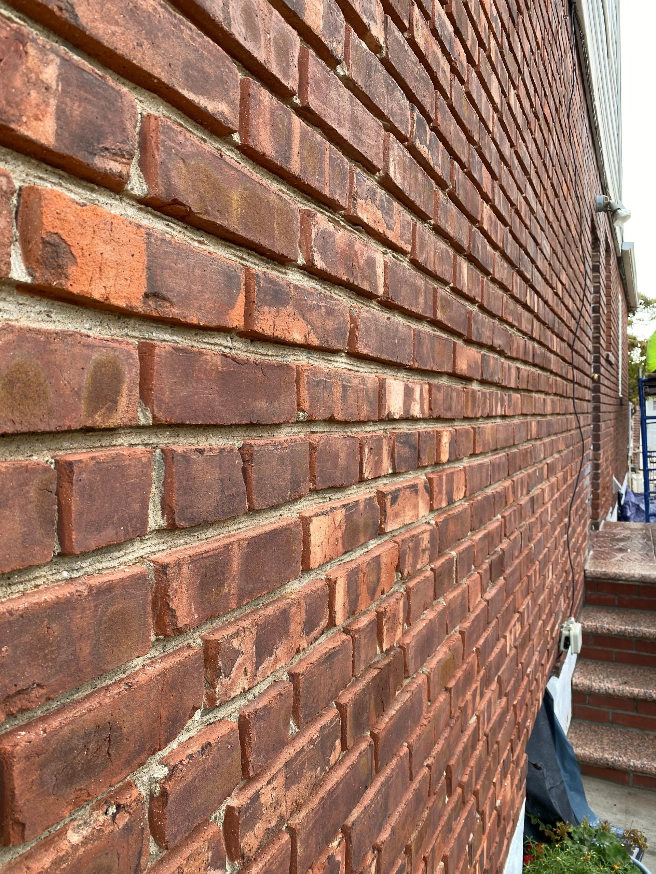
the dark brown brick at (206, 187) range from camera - 69 cm
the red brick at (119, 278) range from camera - 62 cm
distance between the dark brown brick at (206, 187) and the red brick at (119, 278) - 12 cm
